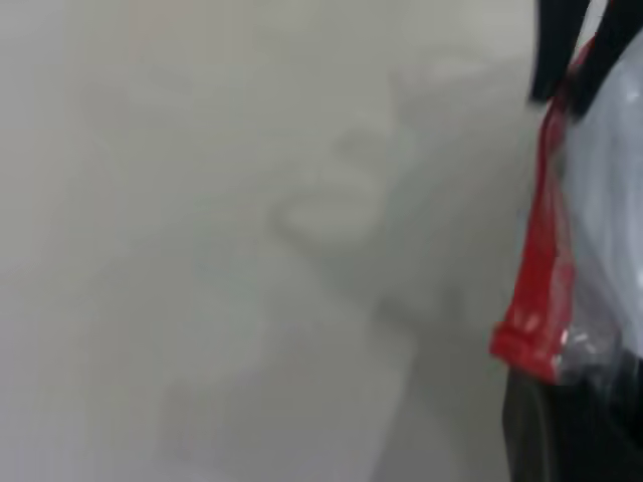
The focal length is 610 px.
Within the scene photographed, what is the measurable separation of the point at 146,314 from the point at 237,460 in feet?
0.252

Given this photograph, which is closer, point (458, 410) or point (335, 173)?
point (458, 410)

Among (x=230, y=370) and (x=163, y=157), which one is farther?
(x=163, y=157)

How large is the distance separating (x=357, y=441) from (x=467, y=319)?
7.2 cm

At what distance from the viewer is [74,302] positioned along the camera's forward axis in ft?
0.893

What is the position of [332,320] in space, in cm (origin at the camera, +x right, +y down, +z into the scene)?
(0.2, 3.2, 26.9)

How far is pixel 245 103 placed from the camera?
0.344 meters

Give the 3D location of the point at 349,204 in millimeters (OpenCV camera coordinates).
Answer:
(10, -22, 304)

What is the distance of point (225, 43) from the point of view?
369 mm

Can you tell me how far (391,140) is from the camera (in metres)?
0.327

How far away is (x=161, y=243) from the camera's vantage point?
0.291 metres

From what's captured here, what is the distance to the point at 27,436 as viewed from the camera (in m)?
0.239

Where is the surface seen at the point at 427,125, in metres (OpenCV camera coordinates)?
(0.053, -0.066, 0.332)

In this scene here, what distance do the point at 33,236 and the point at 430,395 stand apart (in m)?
0.196

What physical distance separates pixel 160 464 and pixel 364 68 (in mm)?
242

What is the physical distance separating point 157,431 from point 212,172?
13.3 centimetres

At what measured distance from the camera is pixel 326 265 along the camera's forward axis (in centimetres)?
28.5

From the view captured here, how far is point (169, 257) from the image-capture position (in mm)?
286

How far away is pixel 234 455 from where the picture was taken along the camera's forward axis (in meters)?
0.236

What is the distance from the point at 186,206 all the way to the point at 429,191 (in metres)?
0.120

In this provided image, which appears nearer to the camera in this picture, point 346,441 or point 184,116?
point 346,441
